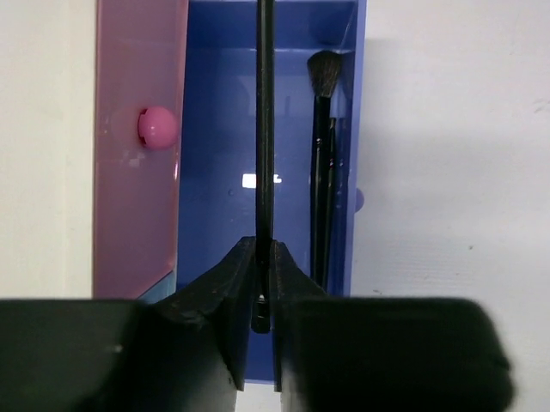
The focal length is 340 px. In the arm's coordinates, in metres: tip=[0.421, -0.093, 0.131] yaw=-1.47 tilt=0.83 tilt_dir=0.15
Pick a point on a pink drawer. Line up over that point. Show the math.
Pink drawer: pixel (140, 32)
Going straight down, the gripper lands at: (276, 222)
Gap right in the image ~ -0.044 m
Gap up in the image ~ 0.084 m
Image right, in the arm's axes = (cos(yaw), sin(yaw)) = (cos(-1.47), sin(-1.47)) = (0.101, -0.995)
Image up, in the arm's axes = (-sin(yaw), cos(yaw)) = (0.995, 0.101)
Move = gap right * image right + gap up * image up = -0.044 * (0.101, -0.995) + 0.084 * (0.995, 0.101) = (0.079, 0.052) m
Target = tip + move = (0.421, -0.093) + (0.079, 0.052) = (0.500, -0.041) m
Distance to move = sqrt(0.079**2 + 0.052**2) = 0.095 m
Lined up already (within 0.02 m)? 0.095 >= 0.02, so no
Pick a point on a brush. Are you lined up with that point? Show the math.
Brush: pixel (325, 63)
Going straight down, the gripper lands at: (276, 222)
Gap right in the image ~ 0.035 m
Gap up in the image ~ 0.114 m
Image right, in the arm's axes = (cos(yaw), sin(yaw)) = (cos(-1.47), sin(-1.47)) = (0.101, -0.995)
Image up, in the arm's axes = (-sin(yaw), cos(yaw)) = (0.995, 0.101)
Move = gap right * image right + gap up * image up = 0.035 * (0.101, -0.995) + 0.114 * (0.995, 0.101) = (0.117, -0.023) m
Target = tip + move = (0.421, -0.093) + (0.117, -0.023) = (0.538, -0.116) m
Distance to move = sqrt(0.117**2 + (-0.023)**2) = 0.119 m
Lined up (within 0.02 m)? 0.119 >= 0.02, so no
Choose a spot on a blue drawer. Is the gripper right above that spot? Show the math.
Blue drawer: pixel (218, 139)
Going straight down, the gripper lands at: (276, 222)
Gap right in the image ~ -0.046 m
Gap up in the image ~ 0.065 m
Image right, in the arm's axes = (cos(yaw), sin(yaw)) = (cos(-1.47), sin(-1.47)) = (0.101, -0.995)
Image up, in the arm's axes = (-sin(yaw), cos(yaw)) = (0.995, 0.101)
Move = gap right * image right + gap up * image up = -0.046 * (0.101, -0.995) + 0.065 * (0.995, 0.101) = (0.060, 0.052) m
Target = tip + move = (0.421, -0.093) + (0.060, 0.052) = (0.481, -0.041) m
Distance to move = sqrt(0.060**2 + 0.052**2) = 0.079 m
Lined up (within 0.02 m)? 0.079 >= 0.02, so no
